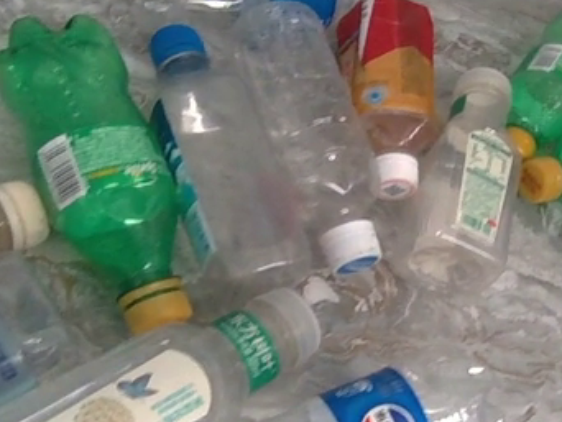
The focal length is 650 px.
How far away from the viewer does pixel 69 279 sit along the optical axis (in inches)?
13.27

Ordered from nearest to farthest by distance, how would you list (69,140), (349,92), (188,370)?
1. (188,370)
2. (69,140)
3. (349,92)

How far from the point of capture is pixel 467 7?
0.54 metres

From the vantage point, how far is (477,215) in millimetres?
356

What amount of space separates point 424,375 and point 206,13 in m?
0.24

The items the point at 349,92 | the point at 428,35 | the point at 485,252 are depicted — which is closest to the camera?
the point at 485,252

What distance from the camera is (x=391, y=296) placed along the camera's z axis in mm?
386

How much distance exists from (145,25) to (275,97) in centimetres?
9.4

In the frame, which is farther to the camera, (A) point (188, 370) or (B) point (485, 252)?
(B) point (485, 252)

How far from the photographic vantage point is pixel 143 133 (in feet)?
1.07

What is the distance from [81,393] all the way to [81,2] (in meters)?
0.26

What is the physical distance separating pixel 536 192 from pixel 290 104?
182 millimetres

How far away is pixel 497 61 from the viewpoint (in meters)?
0.52

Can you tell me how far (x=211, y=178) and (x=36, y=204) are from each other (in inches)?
3.20

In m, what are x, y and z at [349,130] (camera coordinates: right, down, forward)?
(0.038, -0.044, 0.358)

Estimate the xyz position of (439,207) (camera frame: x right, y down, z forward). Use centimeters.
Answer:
(8.9, -0.2, 35.7)

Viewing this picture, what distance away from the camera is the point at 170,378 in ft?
0.88

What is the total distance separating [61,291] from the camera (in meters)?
0.33

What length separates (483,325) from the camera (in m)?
0.39

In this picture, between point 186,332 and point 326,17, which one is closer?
point 186,332

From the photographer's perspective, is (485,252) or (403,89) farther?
(403,89)

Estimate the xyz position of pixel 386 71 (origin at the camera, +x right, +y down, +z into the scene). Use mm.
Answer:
(65, -85, 395)

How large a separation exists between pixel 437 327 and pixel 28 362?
229mm
